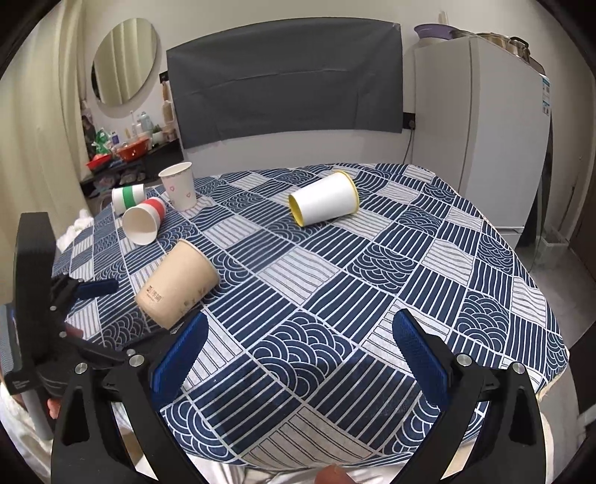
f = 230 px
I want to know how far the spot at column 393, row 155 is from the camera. Somewhere near 1.036 m.
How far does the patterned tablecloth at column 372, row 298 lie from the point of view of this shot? The patterned tablecloth at column 372, row 298 sits about 0.235 m away.
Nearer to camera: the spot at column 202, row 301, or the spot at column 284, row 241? Closer: the spot at column 202, row 301
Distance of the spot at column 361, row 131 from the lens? Approximately 0.976 m.
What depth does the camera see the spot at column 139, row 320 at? I'd estimate 0.221 m.
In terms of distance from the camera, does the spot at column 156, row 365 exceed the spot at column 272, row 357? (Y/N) N
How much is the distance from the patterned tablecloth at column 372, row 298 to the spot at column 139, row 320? About 0.276 m apart.
